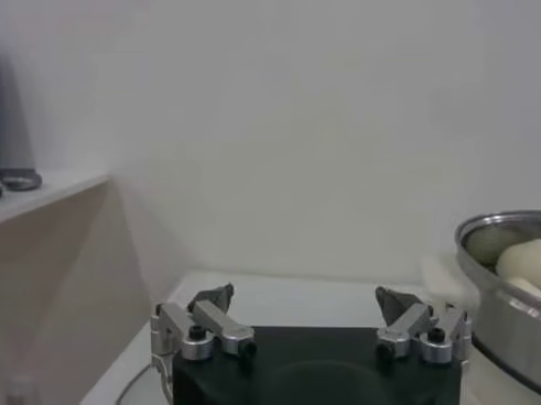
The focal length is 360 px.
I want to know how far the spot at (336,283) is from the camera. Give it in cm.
Maybe 70.6 cm.
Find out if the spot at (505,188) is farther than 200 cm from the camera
no
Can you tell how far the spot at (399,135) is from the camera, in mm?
640 mm.
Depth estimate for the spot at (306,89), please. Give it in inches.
25.7 in or so.
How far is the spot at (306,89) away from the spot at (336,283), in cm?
It's about 37.2 cm.
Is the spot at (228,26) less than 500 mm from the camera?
no
